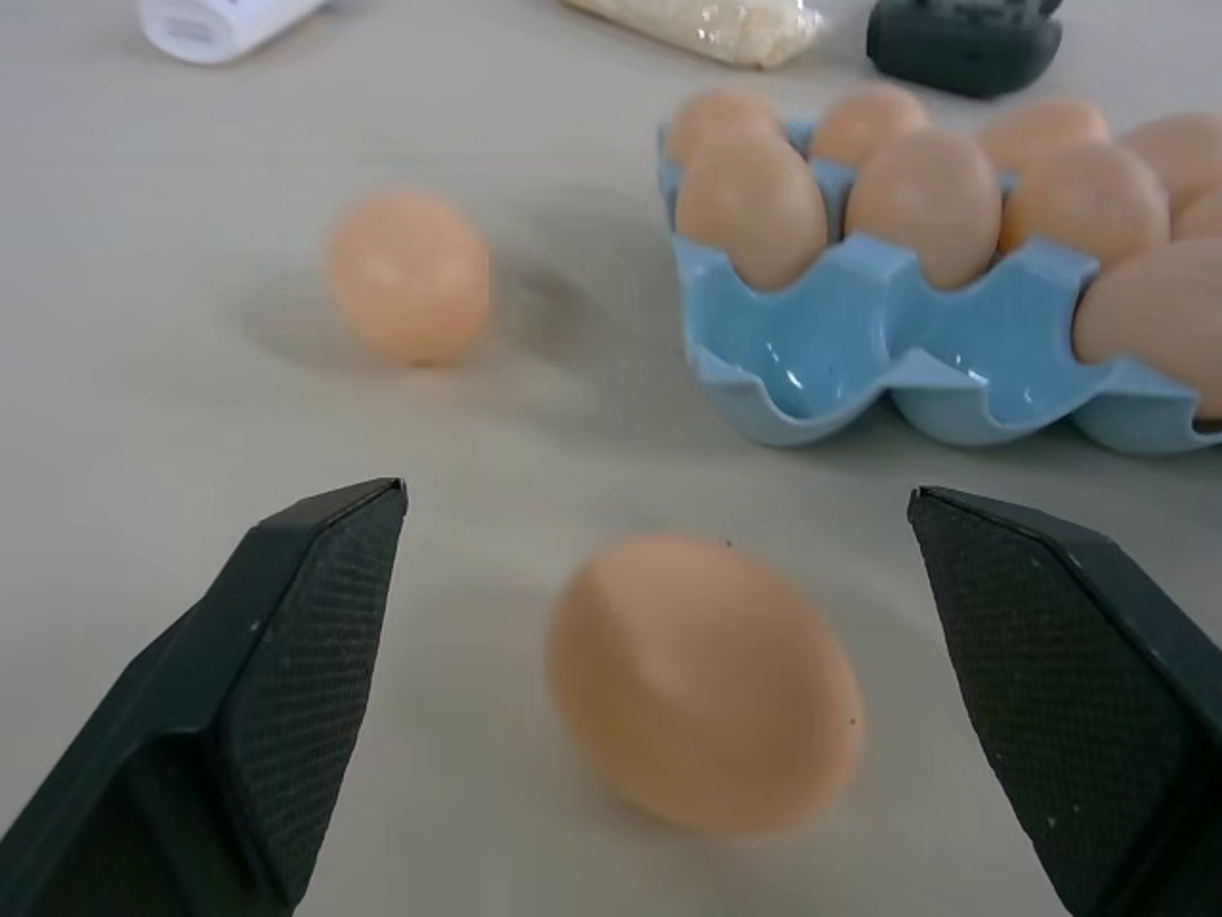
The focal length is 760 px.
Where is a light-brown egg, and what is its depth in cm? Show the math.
Pixel: (749, 201)
Edges: (695, 158), (820, 252)
Size in the image = √((820 − 695)² + (252 − 158)²) = 156 px
Physical size ≈ 4.1 cm
Depth = focal length × physical size / size in the image = 760 × 4.1 / 156 = 20.0 cm
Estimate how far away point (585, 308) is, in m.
0.22
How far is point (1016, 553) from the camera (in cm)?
7.9
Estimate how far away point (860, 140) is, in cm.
21.1
